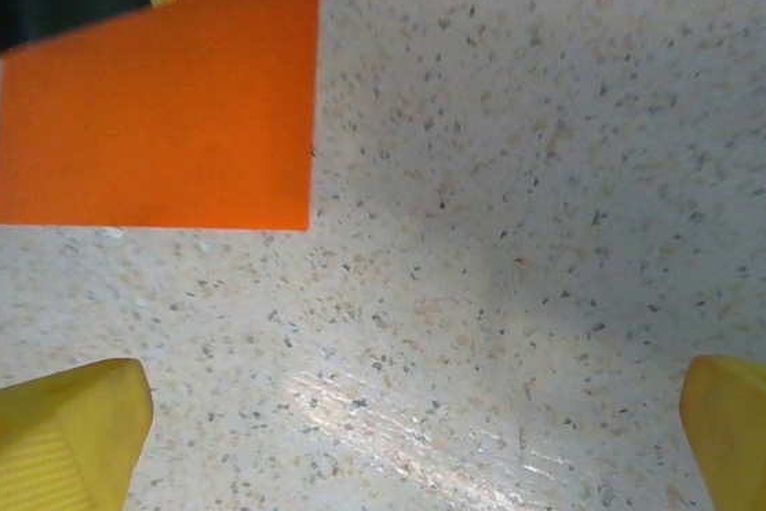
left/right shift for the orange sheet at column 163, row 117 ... Left by 106 mm
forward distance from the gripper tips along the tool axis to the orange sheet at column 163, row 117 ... 150 mm
